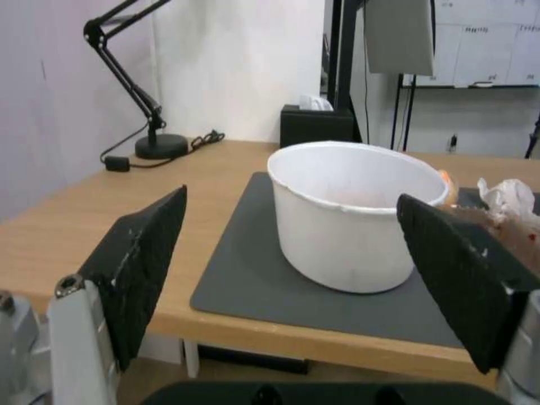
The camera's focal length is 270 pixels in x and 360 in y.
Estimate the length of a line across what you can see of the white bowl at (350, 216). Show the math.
Real span ≈ 21.6 cm
Opposite edges: (338, 289), (363, 145)
Apparent span = √((363 - 338)² + (289 - 145)²) = 146 px
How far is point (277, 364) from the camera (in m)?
1.185
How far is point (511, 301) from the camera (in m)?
0.071
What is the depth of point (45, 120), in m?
0.972
